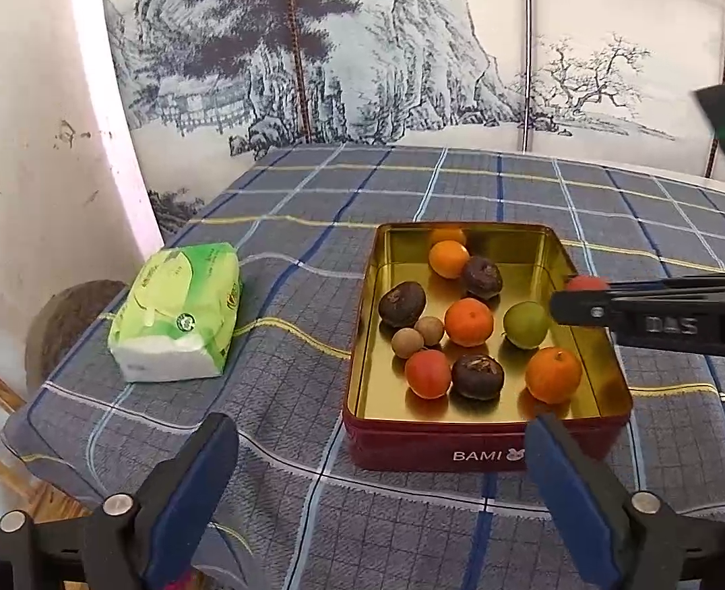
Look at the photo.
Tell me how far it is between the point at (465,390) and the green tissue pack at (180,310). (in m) Roughly 0.228 meters in a straight line.
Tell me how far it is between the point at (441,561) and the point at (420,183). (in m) Roughly 0.527 meters in a straight line.
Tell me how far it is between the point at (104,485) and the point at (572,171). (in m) Roughly 0.781 meters in a straight line.
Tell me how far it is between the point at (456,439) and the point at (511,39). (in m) Roughly 0.832 meters in a straight line.
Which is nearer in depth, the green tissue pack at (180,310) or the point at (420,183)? the green tissue pack at (180,310)
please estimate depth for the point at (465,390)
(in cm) Close to 27.5 centimeters.
